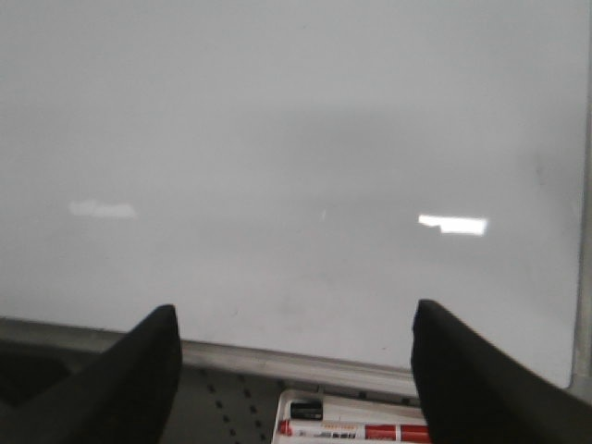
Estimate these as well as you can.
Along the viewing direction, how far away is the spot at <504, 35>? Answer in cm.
I'd estimate 27.6 cm.
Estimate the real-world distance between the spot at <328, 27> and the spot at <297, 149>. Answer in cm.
roughly 8.0 cm
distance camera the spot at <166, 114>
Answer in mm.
I'd estimate 319 mm.
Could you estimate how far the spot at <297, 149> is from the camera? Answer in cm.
Close to 30.5 cm.
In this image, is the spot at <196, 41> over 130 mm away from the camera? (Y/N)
Y
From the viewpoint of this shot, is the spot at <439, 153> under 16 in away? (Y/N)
Y
